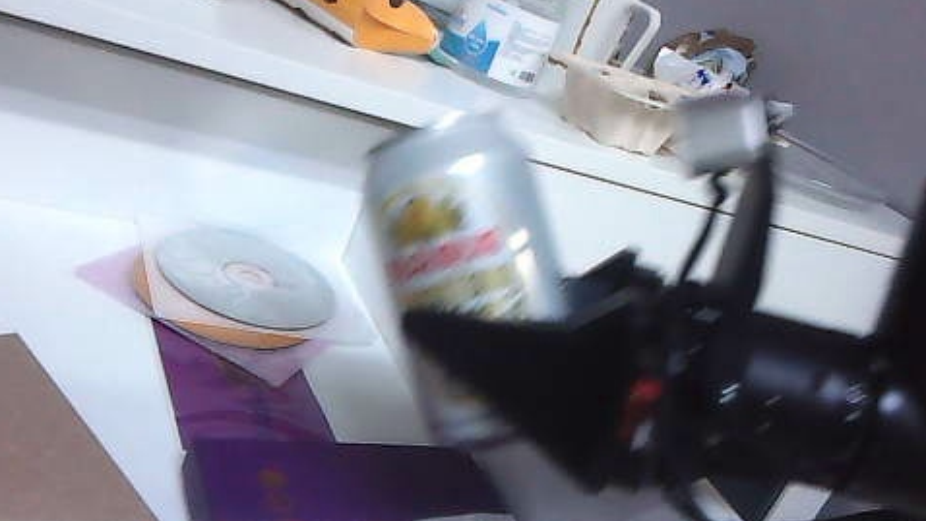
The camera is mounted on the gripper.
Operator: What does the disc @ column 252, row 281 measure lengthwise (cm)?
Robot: 11.4 centimetres.
